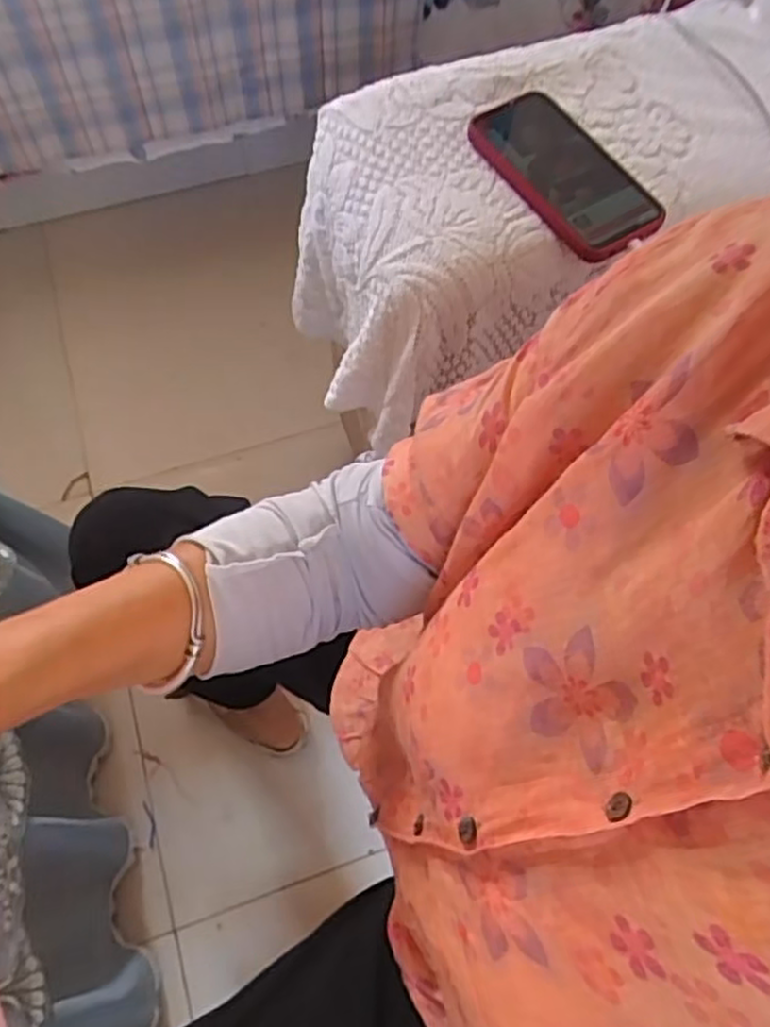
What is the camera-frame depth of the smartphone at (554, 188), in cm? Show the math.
Edges: (491, 108), (631, 244)
Real size parallel to the image plane ≈ 15.5 cm
Size in the image = sqrt((631 - 491)^2 + (244 - 108)^2) = 195 px
Focal length ≈ 720 px
Distance from the camera = focal length * real size / size in the image = 720 * 15.5 / 195 = 57.2 cm
